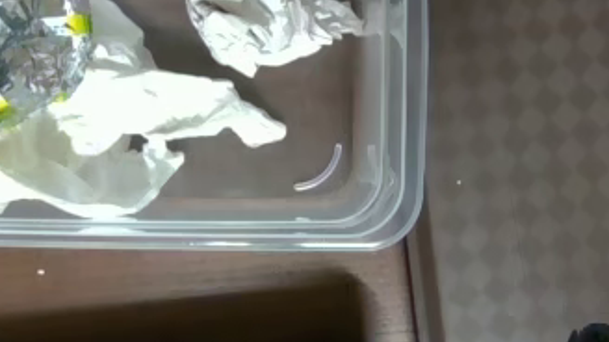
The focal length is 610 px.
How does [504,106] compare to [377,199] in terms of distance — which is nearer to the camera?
[377,199]

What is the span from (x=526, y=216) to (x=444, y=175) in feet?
0.147

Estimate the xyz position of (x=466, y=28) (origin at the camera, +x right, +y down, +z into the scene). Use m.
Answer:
(0.081, -0.071, 0.302)

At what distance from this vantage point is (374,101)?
25.4 centimetres

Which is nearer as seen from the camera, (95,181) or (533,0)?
(95,181)

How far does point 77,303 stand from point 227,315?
0.075m

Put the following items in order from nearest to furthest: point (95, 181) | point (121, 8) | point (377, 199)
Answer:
point (377, 199) → point (95, 181) → point (121, 8)

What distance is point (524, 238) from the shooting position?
30.3cm

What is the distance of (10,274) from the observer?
0.296 m

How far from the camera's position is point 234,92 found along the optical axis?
0.905ft

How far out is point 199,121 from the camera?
271 millimetres

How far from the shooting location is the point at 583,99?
0.304 m

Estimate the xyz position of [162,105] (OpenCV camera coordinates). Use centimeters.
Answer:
(-6.2, -2.9, 26.1)

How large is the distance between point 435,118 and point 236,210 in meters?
0.109

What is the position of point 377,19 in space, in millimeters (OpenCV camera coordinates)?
(29, -61, 243)

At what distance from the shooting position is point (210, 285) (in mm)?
299

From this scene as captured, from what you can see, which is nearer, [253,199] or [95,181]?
[95,181]

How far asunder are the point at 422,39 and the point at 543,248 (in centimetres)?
14.9

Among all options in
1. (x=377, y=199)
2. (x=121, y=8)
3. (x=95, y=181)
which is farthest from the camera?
(x=121, y=8)

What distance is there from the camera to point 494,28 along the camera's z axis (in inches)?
11.90

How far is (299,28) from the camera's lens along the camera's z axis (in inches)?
10.13

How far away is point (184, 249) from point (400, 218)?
5.25 inches
